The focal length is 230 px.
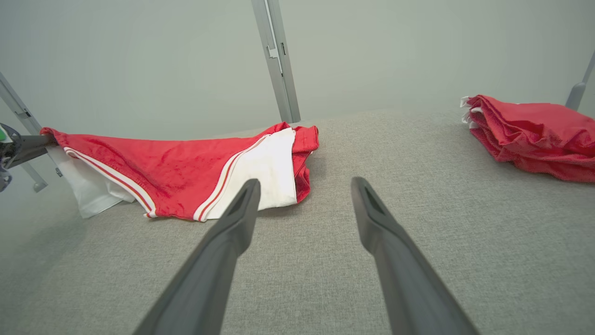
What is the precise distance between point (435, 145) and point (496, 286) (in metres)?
0.20

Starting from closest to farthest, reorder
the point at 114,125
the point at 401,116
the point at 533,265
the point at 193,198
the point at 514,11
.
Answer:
the point at 533,265, the point at 193,198, the point at 401,116, the point at 514,11, the point at 114,125

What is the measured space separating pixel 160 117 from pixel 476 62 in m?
1.10

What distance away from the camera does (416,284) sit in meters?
0.06

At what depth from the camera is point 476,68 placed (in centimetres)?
71.5

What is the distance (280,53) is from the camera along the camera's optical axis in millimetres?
728

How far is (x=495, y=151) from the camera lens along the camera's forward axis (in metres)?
0.27

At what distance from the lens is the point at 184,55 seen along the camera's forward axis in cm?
73.5

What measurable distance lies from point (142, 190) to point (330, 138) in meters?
0.29

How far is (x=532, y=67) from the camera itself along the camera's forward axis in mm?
696

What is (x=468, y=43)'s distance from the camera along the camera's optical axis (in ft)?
2.23

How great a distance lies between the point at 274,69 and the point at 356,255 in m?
0.69

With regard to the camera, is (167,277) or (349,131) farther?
(349,131)

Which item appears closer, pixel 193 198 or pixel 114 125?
pixel 193 198

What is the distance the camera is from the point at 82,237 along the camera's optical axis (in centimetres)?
30.1

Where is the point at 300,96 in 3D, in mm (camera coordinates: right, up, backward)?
(12, 245, -800)

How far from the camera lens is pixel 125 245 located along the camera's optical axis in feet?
0.89

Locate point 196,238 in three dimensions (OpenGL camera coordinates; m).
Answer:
(-0.112, -0.081, -0.257)

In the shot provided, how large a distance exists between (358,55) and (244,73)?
373 millimetres

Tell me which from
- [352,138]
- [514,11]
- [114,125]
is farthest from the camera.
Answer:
[114,125]

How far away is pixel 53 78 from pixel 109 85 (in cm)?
22.0

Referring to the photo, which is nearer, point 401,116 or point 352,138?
point 352,138

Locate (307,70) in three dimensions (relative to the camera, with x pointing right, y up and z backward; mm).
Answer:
(35, 315, -752)
